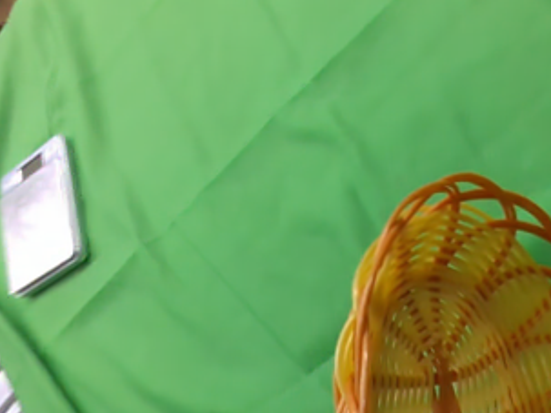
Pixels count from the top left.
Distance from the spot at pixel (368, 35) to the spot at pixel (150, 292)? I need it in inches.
11.2in.
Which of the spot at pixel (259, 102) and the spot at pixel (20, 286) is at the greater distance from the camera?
The spot at pixel (20, 286).
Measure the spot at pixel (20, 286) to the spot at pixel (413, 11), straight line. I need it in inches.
18.3in.
